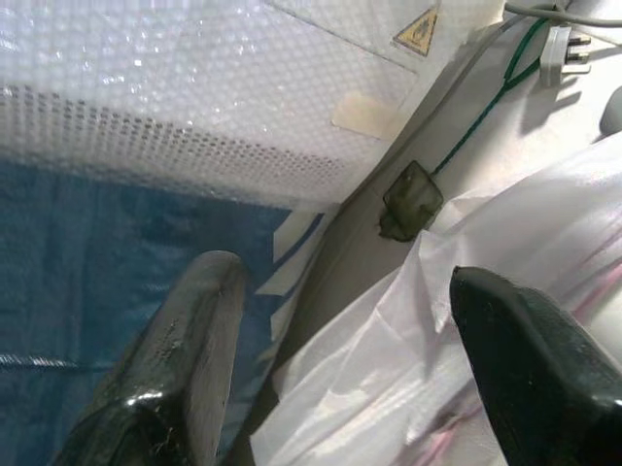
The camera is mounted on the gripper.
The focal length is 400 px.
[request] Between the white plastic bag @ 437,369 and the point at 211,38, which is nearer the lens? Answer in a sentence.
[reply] Of the point at 211,38 and the white plastic bag @ 437,369, the lower depth value goes to the point at 211,38.
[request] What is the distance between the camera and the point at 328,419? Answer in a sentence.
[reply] Looking through the camera, the point at 328,419 is about 51.6 cm away.
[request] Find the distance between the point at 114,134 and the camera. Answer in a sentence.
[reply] Along the camera's viewing axis, the point at 114,134 is 29.5 cm out.
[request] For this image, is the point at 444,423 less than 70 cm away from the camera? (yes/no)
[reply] Yes.
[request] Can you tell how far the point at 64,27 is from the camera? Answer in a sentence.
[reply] The point at 64,27 appears at a camera distance of 23.7 cm.
